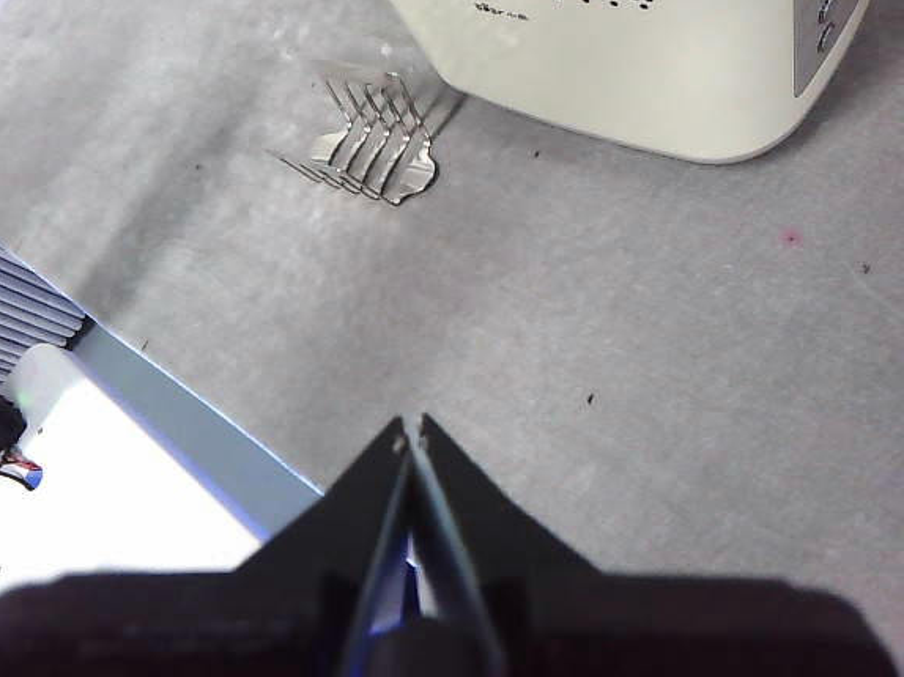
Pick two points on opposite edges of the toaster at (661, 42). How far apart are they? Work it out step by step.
Physical size ≈ 23.9 cm
Edges: (416, 42), (851, 42)
Size in the image = 851 - 416 = 435 px
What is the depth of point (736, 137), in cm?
36.5
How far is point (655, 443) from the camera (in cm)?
36.8
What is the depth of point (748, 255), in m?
0.381
